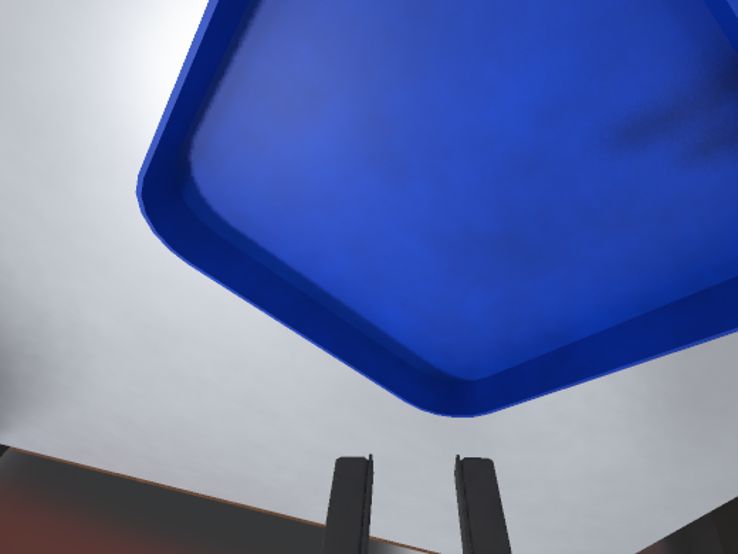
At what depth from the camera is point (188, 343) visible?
425 mm

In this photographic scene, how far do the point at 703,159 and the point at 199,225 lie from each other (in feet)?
0.976

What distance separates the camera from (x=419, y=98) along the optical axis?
0.195 meters

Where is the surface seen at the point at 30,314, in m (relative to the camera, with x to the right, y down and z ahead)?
(-0.358, 0.039, 0.464)

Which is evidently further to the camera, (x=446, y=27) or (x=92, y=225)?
(x=92, y=225)

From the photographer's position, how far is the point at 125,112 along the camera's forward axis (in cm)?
25.1

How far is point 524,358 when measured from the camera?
309 millimetres

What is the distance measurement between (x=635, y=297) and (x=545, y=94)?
144 millimetres

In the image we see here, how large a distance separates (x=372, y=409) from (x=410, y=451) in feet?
0.298

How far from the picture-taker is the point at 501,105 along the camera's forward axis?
0.187 metres

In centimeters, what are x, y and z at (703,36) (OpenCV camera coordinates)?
(13.2, -9.5, 14.8)

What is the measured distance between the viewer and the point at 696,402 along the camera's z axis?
0.299 meters

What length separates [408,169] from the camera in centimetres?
22.3

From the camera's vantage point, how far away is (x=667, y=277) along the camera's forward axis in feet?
0.743

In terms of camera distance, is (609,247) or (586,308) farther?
(586,308)

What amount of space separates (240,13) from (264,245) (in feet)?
0.477
